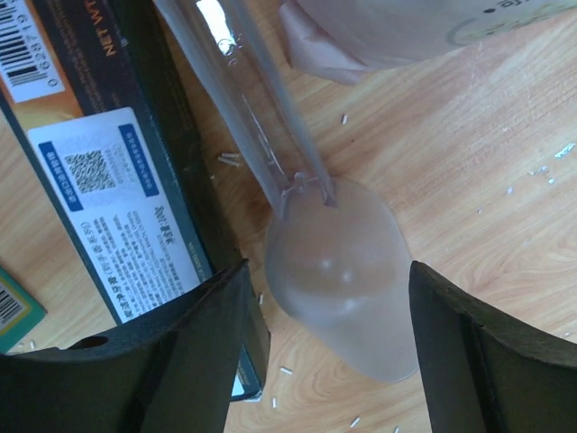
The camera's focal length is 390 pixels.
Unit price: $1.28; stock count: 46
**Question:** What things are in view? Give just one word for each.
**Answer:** Scoop, boxes, bag, gripper, table

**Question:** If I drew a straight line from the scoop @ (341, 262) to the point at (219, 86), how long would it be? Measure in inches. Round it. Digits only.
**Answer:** 3

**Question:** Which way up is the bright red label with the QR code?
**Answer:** The label with the QR code is white with blue strips, not bright red.

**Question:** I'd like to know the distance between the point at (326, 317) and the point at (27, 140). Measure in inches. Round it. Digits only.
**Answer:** 5

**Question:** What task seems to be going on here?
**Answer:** Picking up a clear plastic scoop

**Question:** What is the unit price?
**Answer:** $1.28

